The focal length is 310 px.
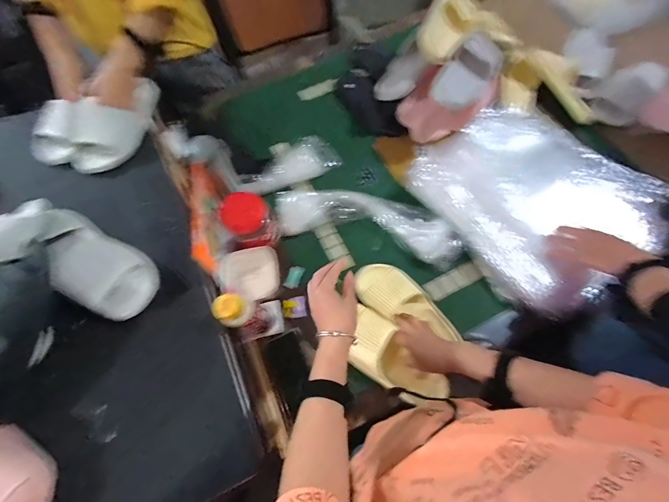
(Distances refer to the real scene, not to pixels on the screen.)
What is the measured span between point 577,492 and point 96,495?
633 mm

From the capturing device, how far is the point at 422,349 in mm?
524

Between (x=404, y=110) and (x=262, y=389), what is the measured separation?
0.724 m

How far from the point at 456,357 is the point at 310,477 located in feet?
0.933

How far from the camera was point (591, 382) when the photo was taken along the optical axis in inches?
13.70

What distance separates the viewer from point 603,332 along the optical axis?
52.1 centimetres

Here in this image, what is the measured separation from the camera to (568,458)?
23.3 centimetres

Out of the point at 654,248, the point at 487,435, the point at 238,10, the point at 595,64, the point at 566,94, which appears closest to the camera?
the point at 487,435

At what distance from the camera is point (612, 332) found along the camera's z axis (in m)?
0.511

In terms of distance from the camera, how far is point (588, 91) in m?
0.823

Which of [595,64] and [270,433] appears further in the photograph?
[595,64]

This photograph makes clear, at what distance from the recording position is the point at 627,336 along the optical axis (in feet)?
1.636

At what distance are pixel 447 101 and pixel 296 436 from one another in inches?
29.81

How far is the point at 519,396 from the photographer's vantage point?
397mm

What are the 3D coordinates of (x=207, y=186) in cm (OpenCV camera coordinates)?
(-23.2, -11.9, 56.0)

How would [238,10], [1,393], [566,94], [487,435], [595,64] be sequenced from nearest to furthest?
[487,435] < [1,393] < [566,94] < [595,64] < [238,10]

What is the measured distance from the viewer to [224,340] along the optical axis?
1.739 ft

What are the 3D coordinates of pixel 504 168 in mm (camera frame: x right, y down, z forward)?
(390, -189, 699)

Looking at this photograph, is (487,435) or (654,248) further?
(654,248)

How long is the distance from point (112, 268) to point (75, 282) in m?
0.054

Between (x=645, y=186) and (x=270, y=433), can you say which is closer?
(x=270, y=433)

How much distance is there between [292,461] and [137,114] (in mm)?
762

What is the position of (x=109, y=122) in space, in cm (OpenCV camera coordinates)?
(-48.1, -27.4, 65.3)
